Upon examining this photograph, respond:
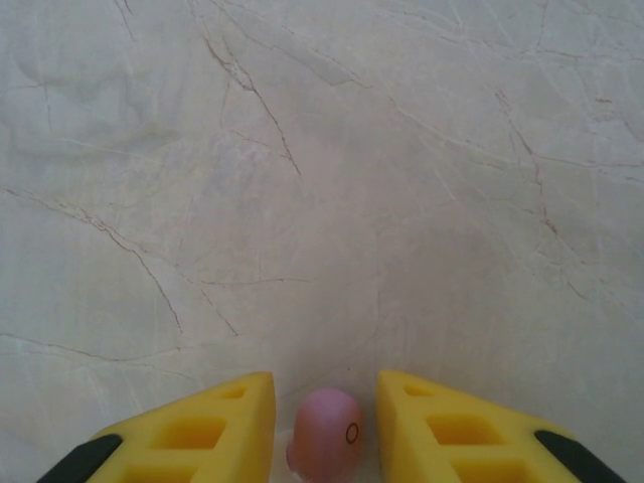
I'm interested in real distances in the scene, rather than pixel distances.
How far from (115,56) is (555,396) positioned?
0.155 m

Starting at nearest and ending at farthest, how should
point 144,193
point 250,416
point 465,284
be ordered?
point 250,416
point 465,284
point 144,193

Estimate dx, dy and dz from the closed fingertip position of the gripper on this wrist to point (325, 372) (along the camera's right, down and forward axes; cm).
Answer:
(0.1, -0.3, 0.6)

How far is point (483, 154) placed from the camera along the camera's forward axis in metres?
0.093

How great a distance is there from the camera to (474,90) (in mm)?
94

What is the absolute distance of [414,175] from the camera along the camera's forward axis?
9.7 centimetres

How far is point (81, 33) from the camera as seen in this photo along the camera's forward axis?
0.428 feet

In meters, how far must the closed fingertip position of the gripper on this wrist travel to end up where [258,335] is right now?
0.023

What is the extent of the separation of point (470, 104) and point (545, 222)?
1.30 inches

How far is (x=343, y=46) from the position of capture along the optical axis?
0.343 feet

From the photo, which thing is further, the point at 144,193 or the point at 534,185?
the point at 144,193

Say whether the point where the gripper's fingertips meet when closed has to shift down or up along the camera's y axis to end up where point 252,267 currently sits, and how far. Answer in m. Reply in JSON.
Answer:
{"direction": "up", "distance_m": 0.029}

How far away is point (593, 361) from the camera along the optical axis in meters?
0.083

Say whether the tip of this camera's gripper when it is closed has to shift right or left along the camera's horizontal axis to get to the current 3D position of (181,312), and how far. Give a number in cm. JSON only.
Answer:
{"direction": "left", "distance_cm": 4.0}

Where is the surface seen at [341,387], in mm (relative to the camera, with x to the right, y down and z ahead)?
(6, 36, 97)

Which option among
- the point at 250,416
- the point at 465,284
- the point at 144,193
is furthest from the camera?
the point at 144,193

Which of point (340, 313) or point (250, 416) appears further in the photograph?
point (340, 313)

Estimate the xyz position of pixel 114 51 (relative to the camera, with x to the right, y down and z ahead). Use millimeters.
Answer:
(-65, -61, 126)

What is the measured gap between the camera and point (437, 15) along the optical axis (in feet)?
0.323

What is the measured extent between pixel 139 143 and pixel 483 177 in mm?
99

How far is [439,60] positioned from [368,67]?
1.8 cm

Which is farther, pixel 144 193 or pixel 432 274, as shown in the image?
pixel 144 193

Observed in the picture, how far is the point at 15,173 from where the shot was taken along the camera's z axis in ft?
0.438

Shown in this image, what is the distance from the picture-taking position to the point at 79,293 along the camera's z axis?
0.122 m

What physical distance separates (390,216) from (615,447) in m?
0.067

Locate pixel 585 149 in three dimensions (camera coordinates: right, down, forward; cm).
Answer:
(5.9, -2.1, 8.7)

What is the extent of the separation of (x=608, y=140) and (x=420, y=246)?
0.152 feet
